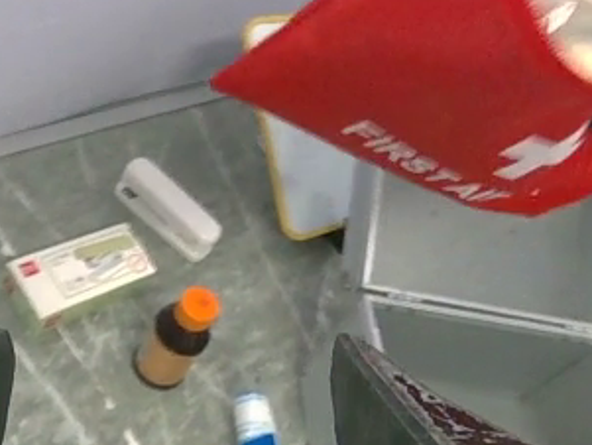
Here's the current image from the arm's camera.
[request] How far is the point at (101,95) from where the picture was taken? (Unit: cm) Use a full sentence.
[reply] From the lens, the point at (101,95) is about 76.8 cm away.
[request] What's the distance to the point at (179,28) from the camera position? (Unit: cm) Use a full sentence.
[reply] From the viewpoint of this photo, the point at (179,28) is 76.5 cm away.
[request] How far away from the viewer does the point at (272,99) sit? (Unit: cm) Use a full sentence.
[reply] The camera's distance to the point at (272,99) comes out to 27.4 cm.
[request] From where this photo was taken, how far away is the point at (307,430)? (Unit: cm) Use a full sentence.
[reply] The point at (307,430) appears at a camera distance of 64.5 cm.
